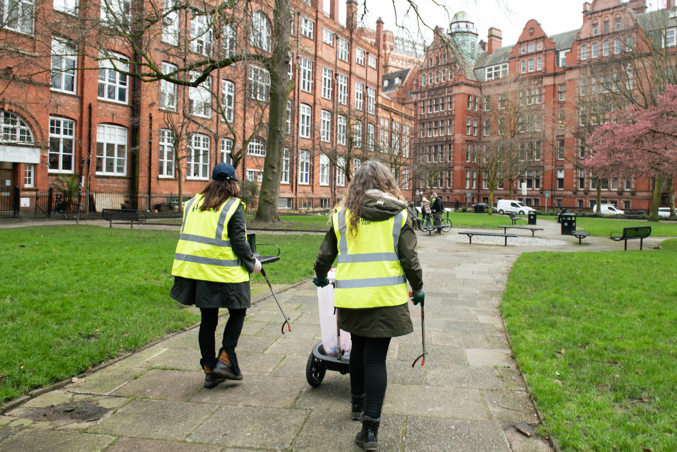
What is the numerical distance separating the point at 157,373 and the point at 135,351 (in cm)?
69

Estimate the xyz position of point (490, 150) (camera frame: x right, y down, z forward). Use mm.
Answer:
(15392, -7653, 48188)

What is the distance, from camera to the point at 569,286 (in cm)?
818

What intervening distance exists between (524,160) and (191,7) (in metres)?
42.0

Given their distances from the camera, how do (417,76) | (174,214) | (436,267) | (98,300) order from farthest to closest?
(417,76)
(174,214)
(436,267)
(98,300)

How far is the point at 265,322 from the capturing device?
19.1 feet

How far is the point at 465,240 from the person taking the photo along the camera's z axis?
17812mm

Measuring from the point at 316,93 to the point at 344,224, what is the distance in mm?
39251

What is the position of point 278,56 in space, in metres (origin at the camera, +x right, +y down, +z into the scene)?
(-2.03, -5.72, 15.99)

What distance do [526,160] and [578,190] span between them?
33.1 feet

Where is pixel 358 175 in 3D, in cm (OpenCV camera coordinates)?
(14, -34, 321)

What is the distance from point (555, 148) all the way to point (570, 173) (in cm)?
530

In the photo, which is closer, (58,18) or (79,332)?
(79,332)

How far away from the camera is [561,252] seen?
13.4 meters

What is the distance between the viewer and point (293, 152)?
1412 inches

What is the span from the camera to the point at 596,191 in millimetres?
50656

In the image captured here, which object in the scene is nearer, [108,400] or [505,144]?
[108,400]

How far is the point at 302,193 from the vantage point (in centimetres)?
4069

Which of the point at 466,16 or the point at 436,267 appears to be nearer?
the point at 436,267

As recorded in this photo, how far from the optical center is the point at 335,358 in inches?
146

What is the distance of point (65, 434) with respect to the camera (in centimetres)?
305

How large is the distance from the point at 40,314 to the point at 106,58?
29.3 ft

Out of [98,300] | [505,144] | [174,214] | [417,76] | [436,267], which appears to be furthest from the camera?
[417,76]
